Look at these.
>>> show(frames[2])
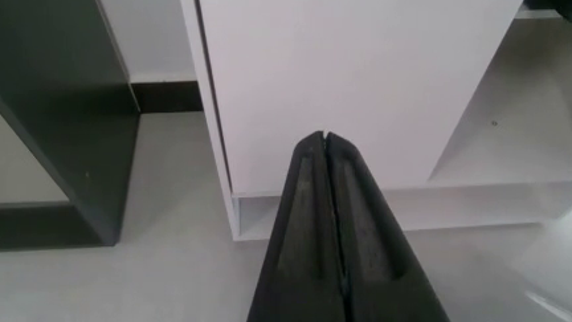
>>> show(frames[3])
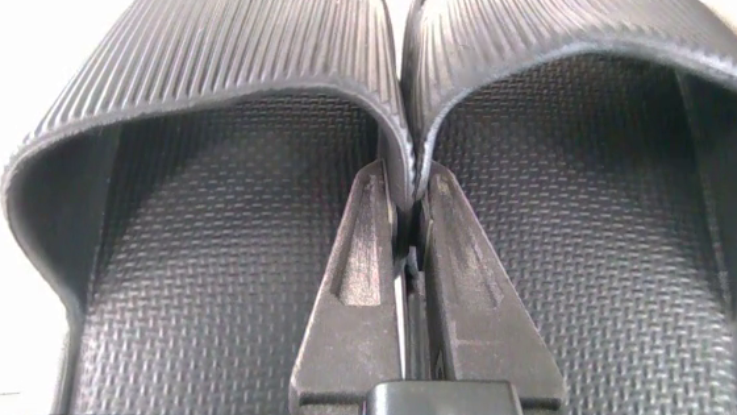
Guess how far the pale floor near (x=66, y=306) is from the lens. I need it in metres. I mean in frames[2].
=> 0.561 metres.
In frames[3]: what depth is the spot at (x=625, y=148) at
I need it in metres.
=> 0.160 metres.
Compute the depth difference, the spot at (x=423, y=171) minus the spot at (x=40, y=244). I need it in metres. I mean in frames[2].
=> -0.085 metres.
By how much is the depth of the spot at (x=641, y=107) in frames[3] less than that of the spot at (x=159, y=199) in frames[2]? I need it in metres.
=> 0.489 metres.
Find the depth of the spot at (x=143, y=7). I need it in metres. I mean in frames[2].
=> 0.596 metres.
